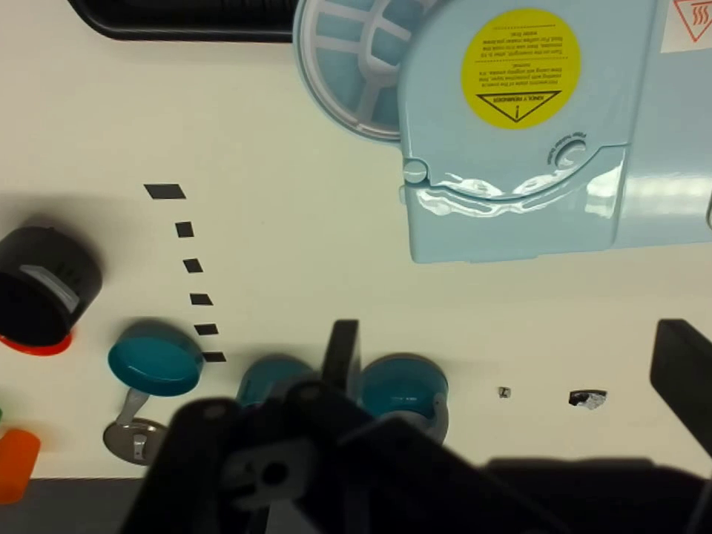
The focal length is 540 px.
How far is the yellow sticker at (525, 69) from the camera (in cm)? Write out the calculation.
True size ≈ 6.5 cm
Edges: (461, 69), (580, 69)
Size in pixels = 580 − 461 = 119 px
Depth = focal length × true size ÷ size in pixels = 540 × 6.5 ÷ 119 = 29.5 cm
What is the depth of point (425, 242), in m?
0.37
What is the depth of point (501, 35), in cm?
29.2
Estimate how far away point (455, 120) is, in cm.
32.0
